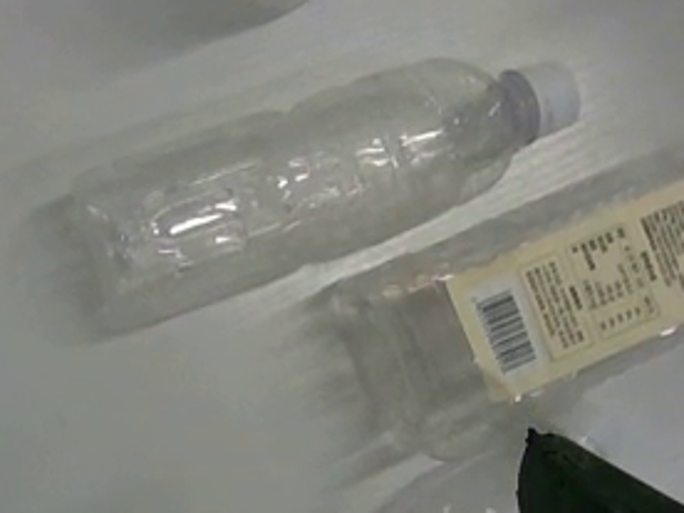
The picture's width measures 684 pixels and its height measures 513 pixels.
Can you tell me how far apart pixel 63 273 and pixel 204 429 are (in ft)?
0.293

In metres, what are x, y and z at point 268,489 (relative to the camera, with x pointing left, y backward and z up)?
(0.032, -0.415, -0.101)

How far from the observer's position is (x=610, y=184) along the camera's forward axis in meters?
0.460

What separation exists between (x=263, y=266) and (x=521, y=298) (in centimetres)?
11.3

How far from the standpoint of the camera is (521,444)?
0.440m

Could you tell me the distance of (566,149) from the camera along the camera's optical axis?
0.458m

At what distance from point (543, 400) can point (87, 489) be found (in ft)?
0.677

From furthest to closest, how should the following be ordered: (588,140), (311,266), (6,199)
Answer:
(588,140) → (311,266) → (6,199)

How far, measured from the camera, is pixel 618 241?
1.232 feet

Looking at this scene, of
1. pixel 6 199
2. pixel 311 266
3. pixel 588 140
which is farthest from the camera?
pixel 588 140

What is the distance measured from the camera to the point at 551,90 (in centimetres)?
41.2

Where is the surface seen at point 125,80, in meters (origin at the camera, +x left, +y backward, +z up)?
(0.093, -0.417, 0.075)

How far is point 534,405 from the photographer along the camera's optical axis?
0.443 metres

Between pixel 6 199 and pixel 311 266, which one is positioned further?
pixel 311 266

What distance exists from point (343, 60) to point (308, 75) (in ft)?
0.056

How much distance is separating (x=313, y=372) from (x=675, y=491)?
0.181 metres

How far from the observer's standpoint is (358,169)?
0.403 m

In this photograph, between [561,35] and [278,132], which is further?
[561,35]

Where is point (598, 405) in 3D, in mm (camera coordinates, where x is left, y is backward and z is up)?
(-117, -451, -69)

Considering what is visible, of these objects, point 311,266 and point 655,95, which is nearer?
point 311,266

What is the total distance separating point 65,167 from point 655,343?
27.9cm

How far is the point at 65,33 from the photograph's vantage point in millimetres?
413

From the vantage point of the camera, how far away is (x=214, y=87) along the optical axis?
0.425 metres
